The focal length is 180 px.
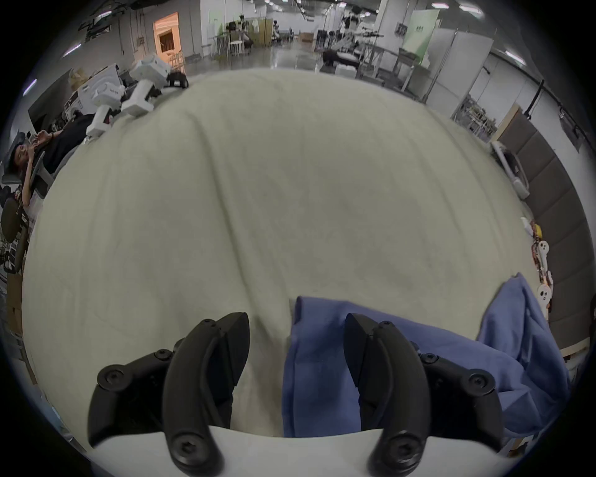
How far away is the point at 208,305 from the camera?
0.370 feet

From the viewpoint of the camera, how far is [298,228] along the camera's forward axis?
5.82 inches

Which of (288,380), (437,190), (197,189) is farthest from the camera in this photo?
(437,190)

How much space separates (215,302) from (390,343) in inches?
4.50

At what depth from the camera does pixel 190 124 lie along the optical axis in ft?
0.708

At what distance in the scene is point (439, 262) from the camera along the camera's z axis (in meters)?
0.148

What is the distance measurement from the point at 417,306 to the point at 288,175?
178mm

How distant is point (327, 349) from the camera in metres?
0.115

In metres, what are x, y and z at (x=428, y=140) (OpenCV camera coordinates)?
(0.283, -0.215, 0.275)

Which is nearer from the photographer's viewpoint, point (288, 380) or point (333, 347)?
point (288, 380)

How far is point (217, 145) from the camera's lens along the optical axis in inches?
7.45

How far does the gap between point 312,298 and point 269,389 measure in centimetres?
7.5

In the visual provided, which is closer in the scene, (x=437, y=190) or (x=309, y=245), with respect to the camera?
(x=309, y=245)

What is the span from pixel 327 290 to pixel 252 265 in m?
0.059

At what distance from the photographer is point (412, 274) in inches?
5.49

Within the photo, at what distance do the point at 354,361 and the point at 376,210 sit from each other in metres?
0.137

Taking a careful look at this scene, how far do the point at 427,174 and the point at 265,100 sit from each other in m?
0.312

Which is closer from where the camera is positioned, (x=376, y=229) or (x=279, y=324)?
(x=279, y=324)

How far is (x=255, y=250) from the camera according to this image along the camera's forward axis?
0.442 feet

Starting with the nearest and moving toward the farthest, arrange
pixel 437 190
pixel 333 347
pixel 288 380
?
pixel 288 380 → pixel 333 347 → pixel 437 190

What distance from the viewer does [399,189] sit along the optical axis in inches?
7.29

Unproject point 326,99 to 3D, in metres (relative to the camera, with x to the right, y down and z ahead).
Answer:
(0.059, -0.290, 0.288)

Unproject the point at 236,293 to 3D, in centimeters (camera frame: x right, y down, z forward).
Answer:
(-4.4, 3.9, 11.9)
